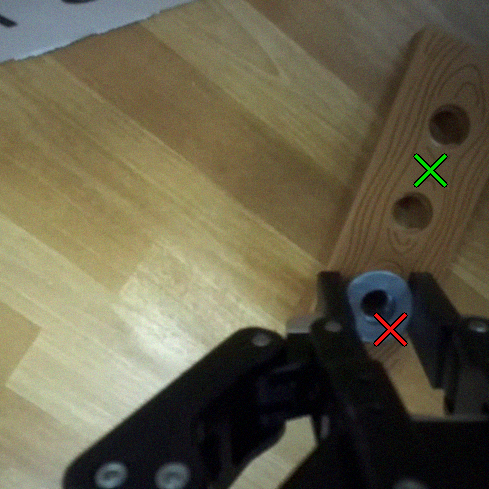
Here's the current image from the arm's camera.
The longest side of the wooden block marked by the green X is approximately 79 millimeters.
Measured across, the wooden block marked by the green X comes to 40 millimeters.
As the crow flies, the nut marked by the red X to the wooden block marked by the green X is 56 millimeters.
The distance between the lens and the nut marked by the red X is 171 millimeters.
